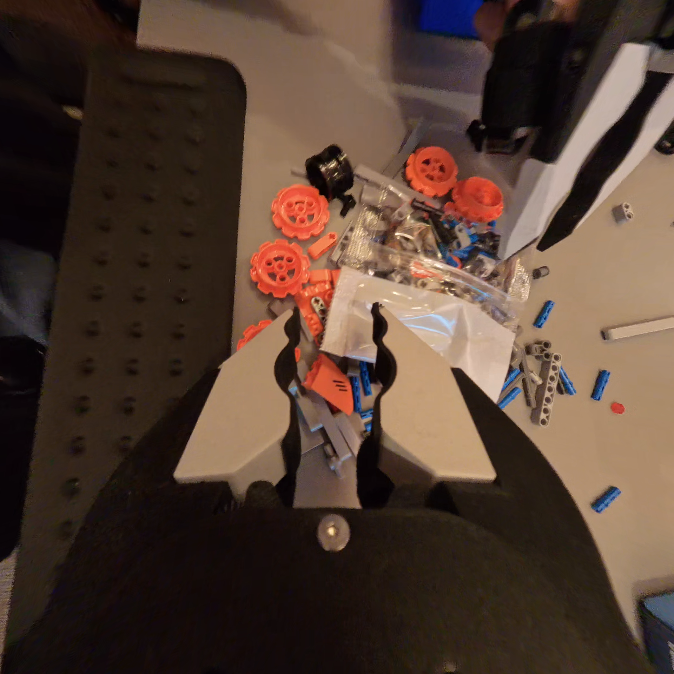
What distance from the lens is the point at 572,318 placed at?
22.2 cm

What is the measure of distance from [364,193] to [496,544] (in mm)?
213

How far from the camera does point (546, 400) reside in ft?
0.680

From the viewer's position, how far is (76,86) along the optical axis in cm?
28.0

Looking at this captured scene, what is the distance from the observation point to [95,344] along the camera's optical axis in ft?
0.532

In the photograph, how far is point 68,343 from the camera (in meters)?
0.160

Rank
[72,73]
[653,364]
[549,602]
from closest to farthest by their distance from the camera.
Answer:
[549,602] → [653,364] → [72,73]

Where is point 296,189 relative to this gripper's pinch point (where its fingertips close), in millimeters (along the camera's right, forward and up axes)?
(-29, 45, 89)

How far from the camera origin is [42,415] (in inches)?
6.07

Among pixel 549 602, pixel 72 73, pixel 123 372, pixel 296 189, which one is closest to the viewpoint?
pixel 549 602

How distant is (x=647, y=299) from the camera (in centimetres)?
23.1

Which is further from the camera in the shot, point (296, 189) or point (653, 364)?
point (653, 364)

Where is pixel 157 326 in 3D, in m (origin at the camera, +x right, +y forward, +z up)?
(-0.106, 0.168, 0.006)

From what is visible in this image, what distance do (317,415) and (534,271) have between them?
0.633 ft

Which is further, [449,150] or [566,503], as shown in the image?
[449,150]

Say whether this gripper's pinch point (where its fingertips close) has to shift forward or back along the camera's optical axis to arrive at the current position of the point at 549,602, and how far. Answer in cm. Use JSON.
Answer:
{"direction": "back", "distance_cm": 11.0}

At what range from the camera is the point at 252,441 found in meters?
0.069

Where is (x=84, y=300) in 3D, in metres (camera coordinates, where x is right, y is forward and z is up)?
(-0.147, 0.164, 0.021)

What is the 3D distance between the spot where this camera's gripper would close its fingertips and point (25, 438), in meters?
0.197

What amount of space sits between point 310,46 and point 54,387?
30.3 centimetres

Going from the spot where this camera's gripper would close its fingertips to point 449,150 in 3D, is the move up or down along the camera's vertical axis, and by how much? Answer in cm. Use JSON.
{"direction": "up", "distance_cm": 13.7}

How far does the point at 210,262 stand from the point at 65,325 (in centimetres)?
8.7

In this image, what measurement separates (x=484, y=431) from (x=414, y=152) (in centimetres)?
22.5

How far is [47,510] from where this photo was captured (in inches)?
5.84

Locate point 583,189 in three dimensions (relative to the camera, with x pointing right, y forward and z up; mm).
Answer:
(146, 167, 87)

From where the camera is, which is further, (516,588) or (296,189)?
(296,189)

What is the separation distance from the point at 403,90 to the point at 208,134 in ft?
0.529
